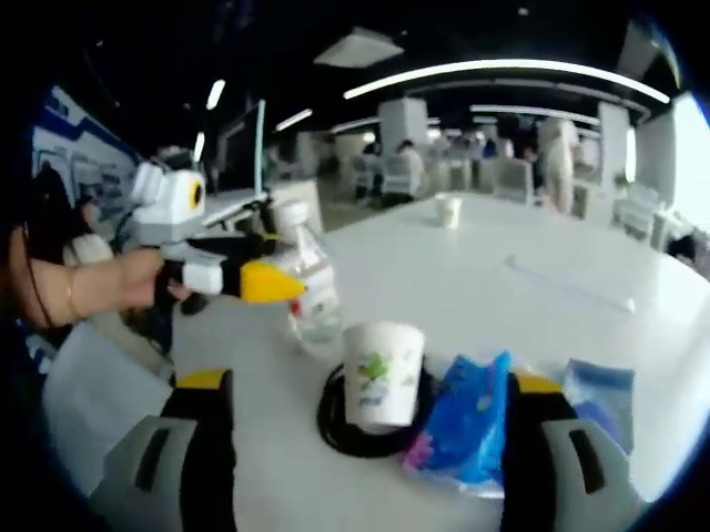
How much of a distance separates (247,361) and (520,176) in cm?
233.5

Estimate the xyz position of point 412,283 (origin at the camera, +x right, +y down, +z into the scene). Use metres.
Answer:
(0.078, 0.021, 0.387)

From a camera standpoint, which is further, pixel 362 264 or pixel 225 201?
pixel 225 201

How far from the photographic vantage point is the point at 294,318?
0.793ft

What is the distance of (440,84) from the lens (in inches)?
141.81

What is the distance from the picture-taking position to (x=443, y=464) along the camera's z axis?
0.124 meters

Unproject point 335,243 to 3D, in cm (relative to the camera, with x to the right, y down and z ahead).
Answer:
(-7.3, -6.8, 58.0)

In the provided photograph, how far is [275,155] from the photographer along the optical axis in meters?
4.285

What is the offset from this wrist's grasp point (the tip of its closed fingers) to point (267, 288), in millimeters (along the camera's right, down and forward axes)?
(-79, -43, 28)

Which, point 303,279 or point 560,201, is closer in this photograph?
point 303,279

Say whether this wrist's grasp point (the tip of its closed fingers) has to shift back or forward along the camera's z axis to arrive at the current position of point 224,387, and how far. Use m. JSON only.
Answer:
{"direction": "back", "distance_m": 0.051}

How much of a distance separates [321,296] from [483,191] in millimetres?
4787

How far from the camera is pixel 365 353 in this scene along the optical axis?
17.7 centimetres

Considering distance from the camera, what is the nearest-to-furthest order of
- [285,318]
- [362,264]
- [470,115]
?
[285,318]
[362,264]
[470,115]

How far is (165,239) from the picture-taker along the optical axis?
0.487 ft

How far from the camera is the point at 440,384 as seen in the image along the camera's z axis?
0.665 feet

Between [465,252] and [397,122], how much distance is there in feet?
15.327

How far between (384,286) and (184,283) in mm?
300

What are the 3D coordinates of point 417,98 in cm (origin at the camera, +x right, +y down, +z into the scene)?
(109.3, -359.9, 386.3)

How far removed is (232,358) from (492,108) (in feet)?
18.787

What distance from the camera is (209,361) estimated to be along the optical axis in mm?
261

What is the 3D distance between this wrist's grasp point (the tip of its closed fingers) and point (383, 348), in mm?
49

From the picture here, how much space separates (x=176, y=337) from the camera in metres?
0.305

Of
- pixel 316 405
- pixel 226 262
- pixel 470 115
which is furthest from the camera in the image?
pixel 470 115

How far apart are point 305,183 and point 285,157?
10.596 ft

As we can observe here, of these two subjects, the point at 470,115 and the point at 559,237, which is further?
the point at 470,115

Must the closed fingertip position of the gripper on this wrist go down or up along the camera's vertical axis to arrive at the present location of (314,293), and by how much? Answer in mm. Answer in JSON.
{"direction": "up", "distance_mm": 34}
